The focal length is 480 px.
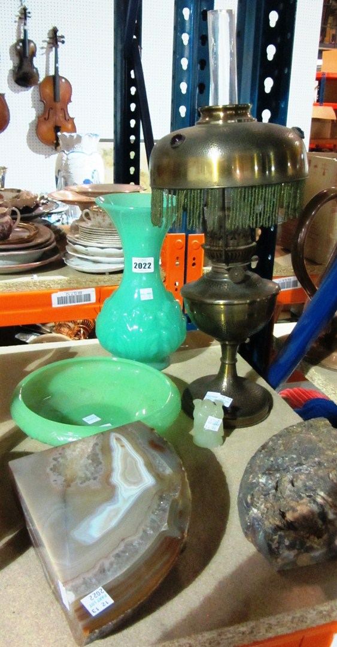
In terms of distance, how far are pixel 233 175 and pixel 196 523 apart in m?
0.34

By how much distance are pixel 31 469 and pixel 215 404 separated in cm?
23

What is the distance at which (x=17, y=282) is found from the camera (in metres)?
1.32

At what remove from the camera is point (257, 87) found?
0.72 m

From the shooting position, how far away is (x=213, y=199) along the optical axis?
0.51 meters

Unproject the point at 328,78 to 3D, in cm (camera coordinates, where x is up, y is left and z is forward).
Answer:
(150, -98, 298)

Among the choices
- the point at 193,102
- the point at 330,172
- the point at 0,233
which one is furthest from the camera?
the point at 0,233

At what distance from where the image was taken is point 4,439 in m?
0.58

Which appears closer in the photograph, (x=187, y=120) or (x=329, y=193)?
(x=329, y=193)

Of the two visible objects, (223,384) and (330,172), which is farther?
(330,172)

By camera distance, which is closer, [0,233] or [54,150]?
[0,233]

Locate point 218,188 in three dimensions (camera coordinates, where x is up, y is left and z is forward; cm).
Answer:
(13, -5, 48)

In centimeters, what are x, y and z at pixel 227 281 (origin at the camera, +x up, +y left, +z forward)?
(5, -7, 59)

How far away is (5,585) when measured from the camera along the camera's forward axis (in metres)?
0.40

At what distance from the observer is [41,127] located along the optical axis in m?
2.57

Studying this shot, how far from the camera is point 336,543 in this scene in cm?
41

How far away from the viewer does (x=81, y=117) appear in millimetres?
2646

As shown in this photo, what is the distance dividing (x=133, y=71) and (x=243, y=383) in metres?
0.87

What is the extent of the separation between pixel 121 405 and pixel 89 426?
0.24 feet

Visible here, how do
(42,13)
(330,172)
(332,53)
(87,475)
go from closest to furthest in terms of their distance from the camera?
(87,475) < (330,172) < (42,13) < (332,53)

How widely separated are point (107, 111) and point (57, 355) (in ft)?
7.32

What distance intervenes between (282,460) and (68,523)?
0.19m

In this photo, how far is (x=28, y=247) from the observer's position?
135cm
